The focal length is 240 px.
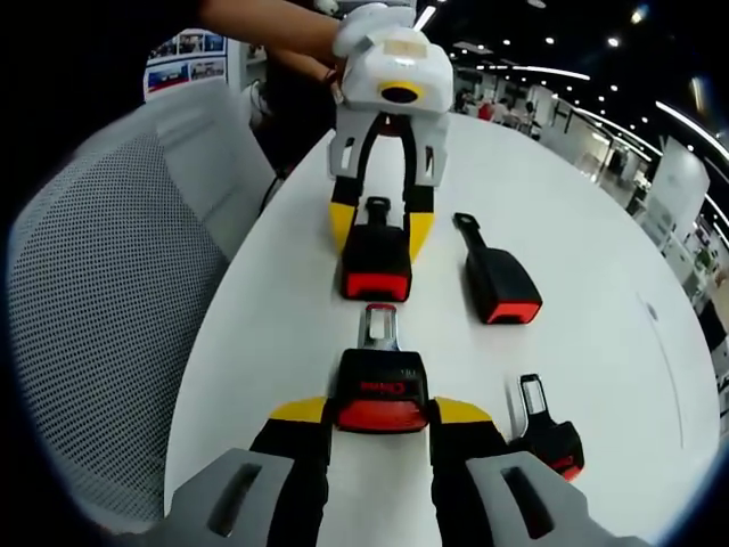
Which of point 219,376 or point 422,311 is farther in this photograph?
point 422,311

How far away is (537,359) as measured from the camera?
0.16 meters

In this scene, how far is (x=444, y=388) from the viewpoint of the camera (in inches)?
5.69

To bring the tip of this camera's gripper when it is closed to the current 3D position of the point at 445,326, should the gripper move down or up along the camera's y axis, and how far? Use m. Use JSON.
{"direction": "up", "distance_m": 0.028}

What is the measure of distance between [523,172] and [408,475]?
0.65 metres

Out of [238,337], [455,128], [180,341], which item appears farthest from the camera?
[455,128]

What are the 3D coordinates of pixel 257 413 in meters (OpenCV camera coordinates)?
(-0.073, 0.083, 0.124)

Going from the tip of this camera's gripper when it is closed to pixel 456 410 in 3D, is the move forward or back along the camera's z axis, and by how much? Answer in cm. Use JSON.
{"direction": "back", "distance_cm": 3.7}

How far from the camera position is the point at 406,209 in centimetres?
20.2

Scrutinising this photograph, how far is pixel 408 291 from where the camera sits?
0.18 metres

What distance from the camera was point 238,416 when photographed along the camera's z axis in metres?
0.12

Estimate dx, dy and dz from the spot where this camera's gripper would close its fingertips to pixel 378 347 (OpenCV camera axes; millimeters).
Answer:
(-1, -19, 30)

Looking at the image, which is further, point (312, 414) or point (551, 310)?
point (551, 310)

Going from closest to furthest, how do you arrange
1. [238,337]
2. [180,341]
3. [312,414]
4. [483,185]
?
1. [312,414]
2. [238,337]
3. [180,341]
4. [483,185]

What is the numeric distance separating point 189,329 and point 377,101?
0.28m

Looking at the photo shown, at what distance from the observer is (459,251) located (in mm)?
238

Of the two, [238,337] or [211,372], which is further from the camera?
[238,337]

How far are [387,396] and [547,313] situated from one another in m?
0.18

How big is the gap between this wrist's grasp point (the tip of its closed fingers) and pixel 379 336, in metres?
0.04

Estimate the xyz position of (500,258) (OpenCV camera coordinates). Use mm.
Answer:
(113, -22, 193)

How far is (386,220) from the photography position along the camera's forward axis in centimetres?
26.5

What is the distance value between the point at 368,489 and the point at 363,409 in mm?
56

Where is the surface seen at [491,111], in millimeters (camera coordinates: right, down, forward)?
(2766, -4016, 4107)

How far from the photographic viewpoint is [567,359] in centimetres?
15.6

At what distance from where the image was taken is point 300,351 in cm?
15.7

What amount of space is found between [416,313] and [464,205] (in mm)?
203

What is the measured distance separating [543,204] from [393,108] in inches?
15.06
